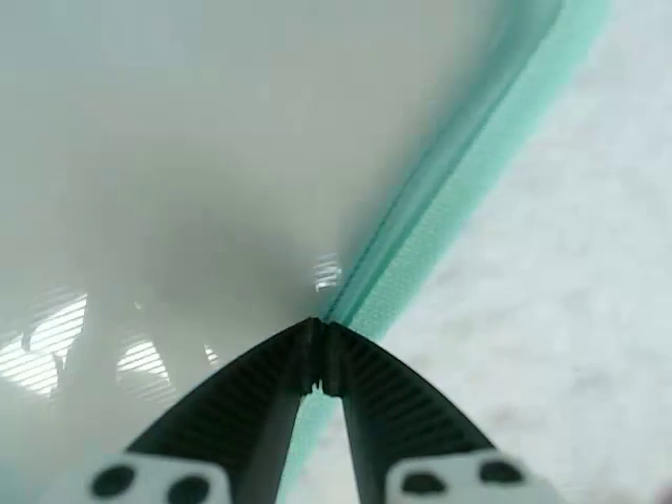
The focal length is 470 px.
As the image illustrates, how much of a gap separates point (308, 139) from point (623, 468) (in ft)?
0.505

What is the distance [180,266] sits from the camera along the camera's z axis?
12.9cm

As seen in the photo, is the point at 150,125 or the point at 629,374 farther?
the point at 629,374

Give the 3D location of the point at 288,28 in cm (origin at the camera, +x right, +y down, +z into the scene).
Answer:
(-1.4, -5.2, 11.0)

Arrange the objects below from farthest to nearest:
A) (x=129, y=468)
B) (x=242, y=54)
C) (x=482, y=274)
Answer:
(x=482, y=274)
(x=242, y=54)
(x=129, y=468)

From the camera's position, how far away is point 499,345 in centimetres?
14.6

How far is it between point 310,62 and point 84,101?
0.054 meters

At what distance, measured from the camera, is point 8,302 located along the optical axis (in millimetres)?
131

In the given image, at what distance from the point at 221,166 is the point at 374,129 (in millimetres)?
40

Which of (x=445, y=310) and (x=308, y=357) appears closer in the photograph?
(x=308, y=357)

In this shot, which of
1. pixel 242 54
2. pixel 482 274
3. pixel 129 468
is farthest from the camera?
pixel 482 274

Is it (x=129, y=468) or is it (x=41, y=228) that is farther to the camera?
(x=41, y=228)

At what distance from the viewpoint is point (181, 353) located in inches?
5.48

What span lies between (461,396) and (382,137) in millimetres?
87

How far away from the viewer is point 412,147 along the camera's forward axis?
0.124 m

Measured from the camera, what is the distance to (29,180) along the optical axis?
119mm

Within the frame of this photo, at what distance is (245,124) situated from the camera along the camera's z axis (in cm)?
11.6

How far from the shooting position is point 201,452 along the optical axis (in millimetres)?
82

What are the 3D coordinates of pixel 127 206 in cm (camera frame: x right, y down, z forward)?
(-5.6, -1.2, 12.2)

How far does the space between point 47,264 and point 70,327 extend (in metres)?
0.019

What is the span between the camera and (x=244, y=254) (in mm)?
129

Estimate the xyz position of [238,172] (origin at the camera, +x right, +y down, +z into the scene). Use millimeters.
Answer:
(-28, -20, 121)

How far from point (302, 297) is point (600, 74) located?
0.321ft
